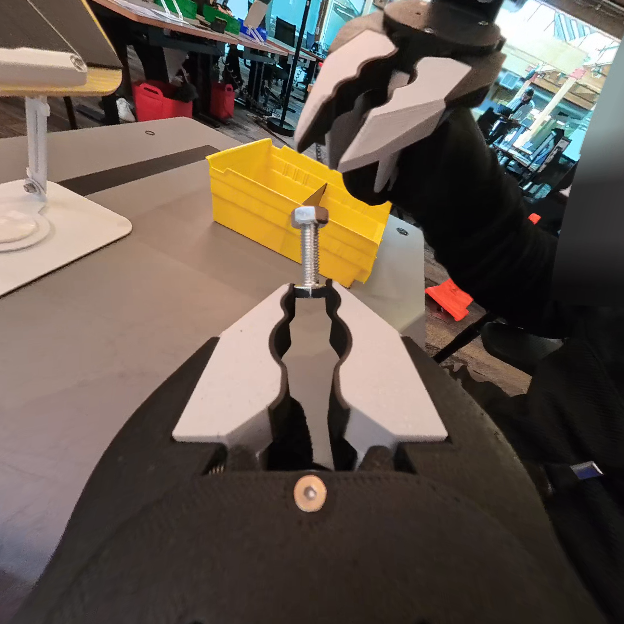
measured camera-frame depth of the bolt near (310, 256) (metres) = 0.128
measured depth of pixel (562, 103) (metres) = 4.655
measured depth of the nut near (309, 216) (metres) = 0.123
